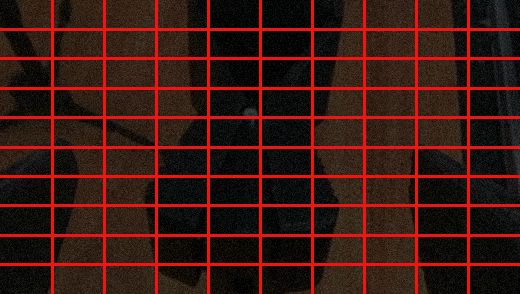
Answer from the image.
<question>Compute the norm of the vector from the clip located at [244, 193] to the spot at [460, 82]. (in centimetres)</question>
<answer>Somewhere around 43.1 cm.</answer>
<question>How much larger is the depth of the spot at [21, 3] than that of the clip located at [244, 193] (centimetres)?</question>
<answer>43.2 cm behind.</answer>
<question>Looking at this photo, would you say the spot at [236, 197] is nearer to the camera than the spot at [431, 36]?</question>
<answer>Yes</answer>
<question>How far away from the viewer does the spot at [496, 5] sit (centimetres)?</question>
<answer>It's about 54.3 cm away.</answer>
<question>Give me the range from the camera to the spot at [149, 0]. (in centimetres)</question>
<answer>Around 55.4 cm.</answer>
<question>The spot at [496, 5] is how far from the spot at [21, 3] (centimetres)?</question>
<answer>It's about 44.7 cm.</answer>
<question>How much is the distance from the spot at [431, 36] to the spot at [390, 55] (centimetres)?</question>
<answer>Looks like 4.5 cm.</answer>
